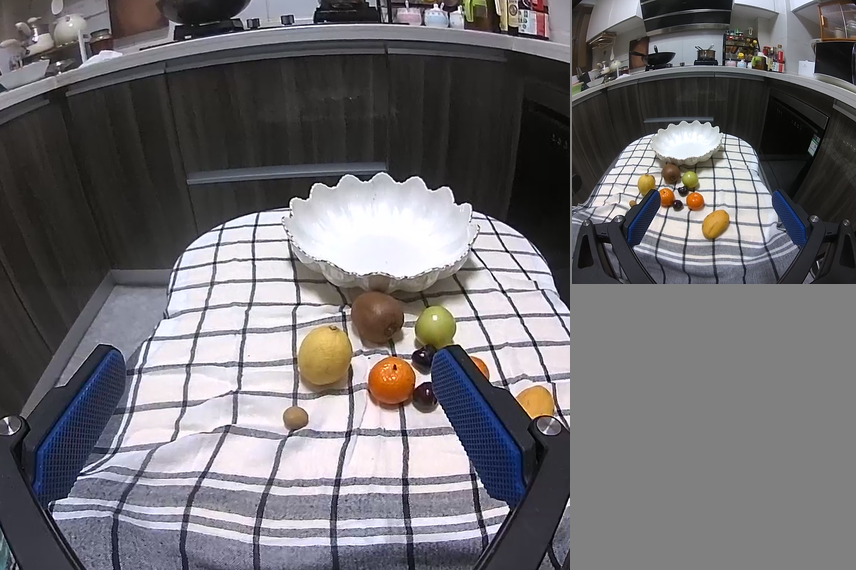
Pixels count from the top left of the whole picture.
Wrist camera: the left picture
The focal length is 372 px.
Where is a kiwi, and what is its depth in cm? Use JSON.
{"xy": [378, 316], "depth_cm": 38.8}
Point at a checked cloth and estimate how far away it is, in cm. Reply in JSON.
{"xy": [259, 436], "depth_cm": 31.5}
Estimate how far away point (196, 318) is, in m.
0.473
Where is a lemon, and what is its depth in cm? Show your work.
Location: (325, 354)
Edge pixels: (297, 357), (353, 354)
Size in pixels = √((353 - 297)² + (357 - 354)²) = 56 px
Physical size ≈ 5.4 cm
Distance = focal length × physical size / size in pixels = 372 × 5.4 / 56 = 35.9 cm
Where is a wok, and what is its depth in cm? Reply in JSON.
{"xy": [201, 1], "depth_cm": 94.5}
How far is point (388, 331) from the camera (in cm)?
38.6
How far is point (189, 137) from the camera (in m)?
1.013
